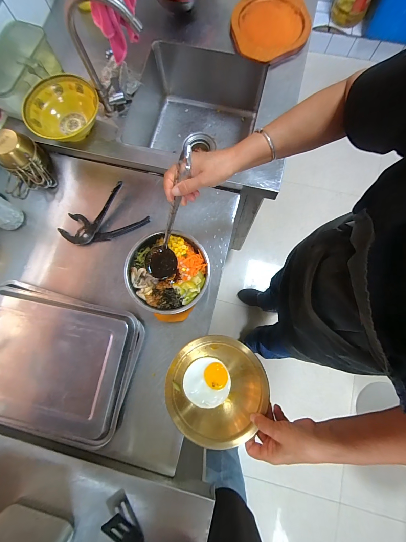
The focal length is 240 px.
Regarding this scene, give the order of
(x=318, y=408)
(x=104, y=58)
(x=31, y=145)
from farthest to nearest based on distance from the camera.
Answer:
(x=318, y=408), (x=104, y=58), (x=31, y=145)

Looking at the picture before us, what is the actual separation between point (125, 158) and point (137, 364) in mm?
529

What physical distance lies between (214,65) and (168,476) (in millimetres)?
1131

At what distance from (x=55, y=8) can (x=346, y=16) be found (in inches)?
64.02

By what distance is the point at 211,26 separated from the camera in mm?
748

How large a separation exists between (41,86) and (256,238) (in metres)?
1.119

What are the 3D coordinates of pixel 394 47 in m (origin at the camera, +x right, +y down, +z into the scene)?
(1.187, -1.382, 1.500)

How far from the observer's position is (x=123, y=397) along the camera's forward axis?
547 mm

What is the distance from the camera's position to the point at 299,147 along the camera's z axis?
0.397 metres

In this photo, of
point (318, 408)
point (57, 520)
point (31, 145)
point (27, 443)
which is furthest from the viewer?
point (318, 408)

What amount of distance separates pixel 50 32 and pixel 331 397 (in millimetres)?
1864

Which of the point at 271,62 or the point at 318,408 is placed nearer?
the point at 271,62

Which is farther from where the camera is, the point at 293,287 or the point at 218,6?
the point at 218,6

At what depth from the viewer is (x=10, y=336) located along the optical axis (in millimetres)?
560

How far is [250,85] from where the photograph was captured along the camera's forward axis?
83.3 cm

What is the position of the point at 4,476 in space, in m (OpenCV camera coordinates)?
(-0.439, 0.455, 0.536)

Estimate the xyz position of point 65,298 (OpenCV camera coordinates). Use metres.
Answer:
(-0.336, 0.067, 0.592)

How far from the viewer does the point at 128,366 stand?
55.4cm

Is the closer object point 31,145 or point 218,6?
point 31,145

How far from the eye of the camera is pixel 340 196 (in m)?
1.405

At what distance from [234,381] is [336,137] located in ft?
1.482

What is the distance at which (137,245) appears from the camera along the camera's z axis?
54.2cm

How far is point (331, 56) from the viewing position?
1571 mm
